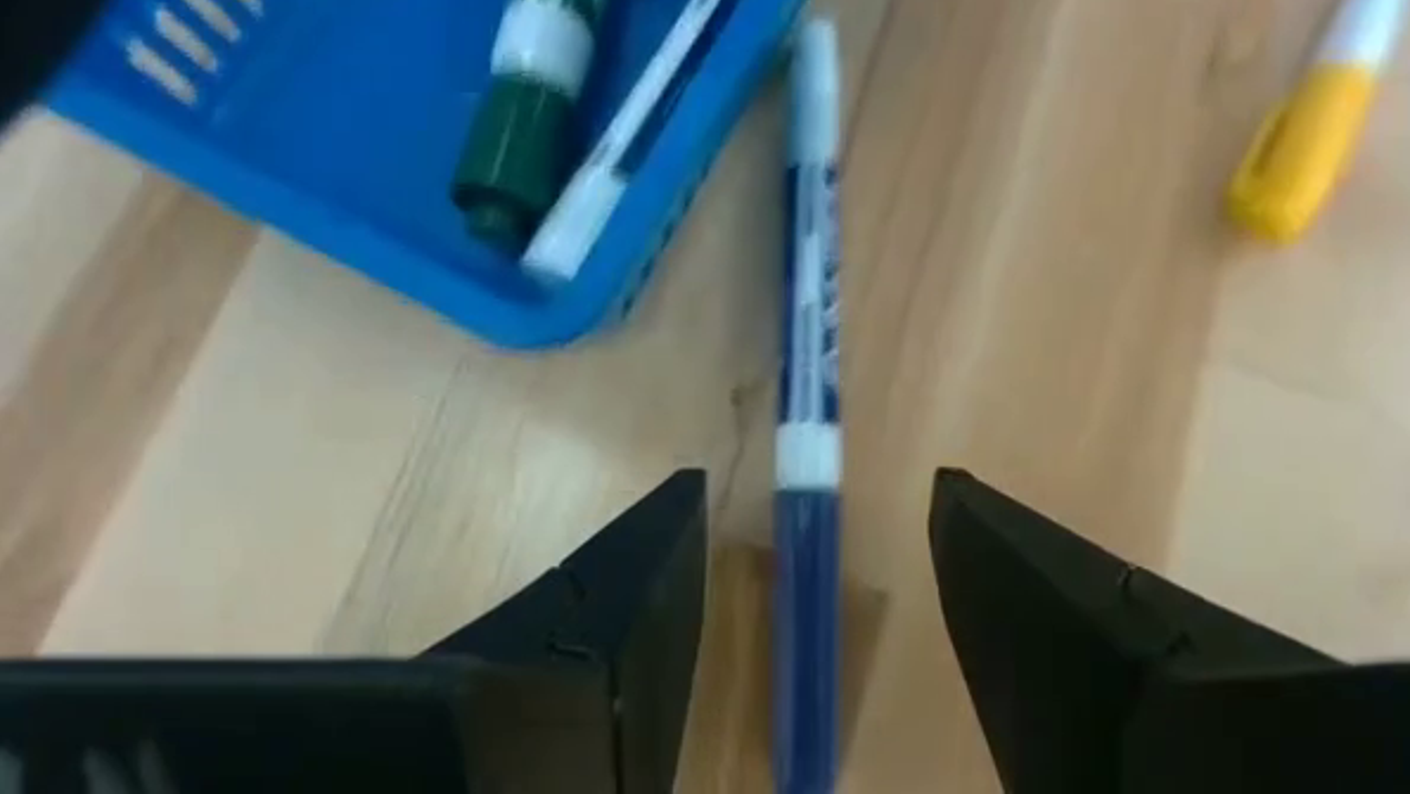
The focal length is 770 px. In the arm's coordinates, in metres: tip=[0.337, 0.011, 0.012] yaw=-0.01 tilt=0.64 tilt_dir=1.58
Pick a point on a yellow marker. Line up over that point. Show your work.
Yellow marker: at (1306, 143)
Spot straight below the gripper: (817, 521)
Gap right in the image ≈ 0.093 m
Gap up in the image ≈ 0.069 m
Image right, in the arm's axes = (cos(yaw), sin(yaw)) = (cos(-0.01), sin(-0.01)) = (1.000, -0.010)
Image up, in the arm's axes = (-sin(yaw), cos(yaw)) = (0.010, 1.000)
Move = gap right × image right + gap up × image up = 0.093 × (1.000, -0.010) + 0.069 × (0.010, 1.000) = (0.094, 0.068) m
New position = tip + move = (0.337, 0.011) + (0.094, 0.068) = (0.431, 0.079) m
Length of the move = √(0.094² + 0.068²) = 0.116 m
Lined up before the move (within 0.02 m)? 0.116 ≥ 0.02, so no
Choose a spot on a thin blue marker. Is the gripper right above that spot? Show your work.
Thin blue marker: at (806, 347)
Spot straight below the gripper: (817, 521)
Gap right in the image ≈ -0.001 m
Gap up in the image ≈ 0.029 m
Image right, in the arm's axes = (cos(yaw), sin(yaw)) = (cos(-0.01), sin(-0.01)) = (1.000, -0.010)
Image up, in the arm's axes = (-sin(yaw), cos(yaw)) = (0.010, 1.000)
Move = gap right × image right + gap up × image up = -0.001 × (1.000, -0.010) + 0.029 × (0.010, 1.000) = (-0.001, 0.029) m
New position = tip + move = (0.337, 0.011) + (-0.001, 0.029) = (0.336, 0.040) m
Length of the move = √((-0.001)² + 0.029²) = 0.029 m
Lined up (within 0.02 m)? 0.029 ≥ 0.02, so no
